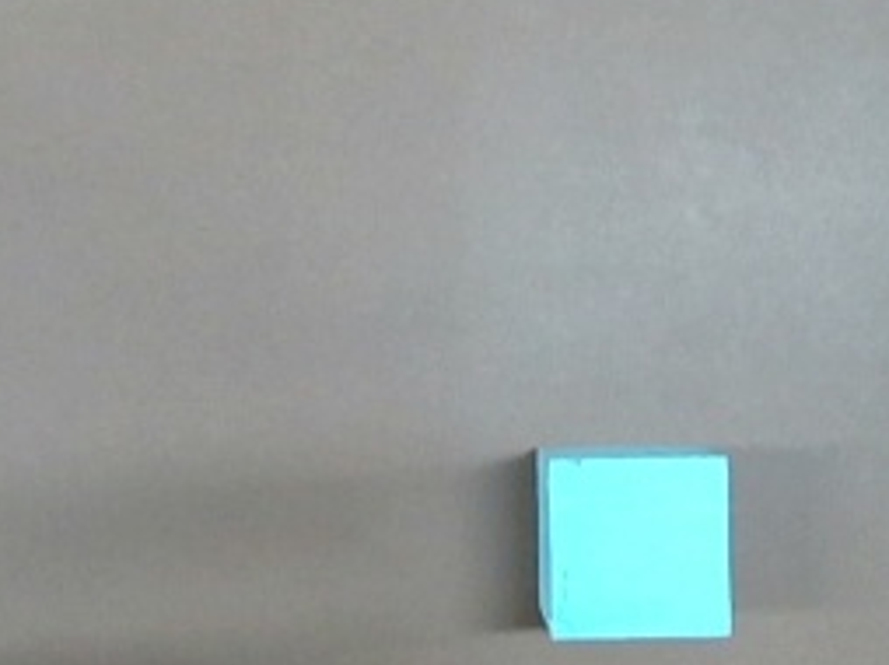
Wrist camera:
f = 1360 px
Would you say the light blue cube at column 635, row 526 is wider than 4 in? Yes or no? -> no
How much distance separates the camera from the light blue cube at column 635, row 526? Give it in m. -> In this image, the depth of the light blue cube at column 635, row 526 is roughly 0.438 m.
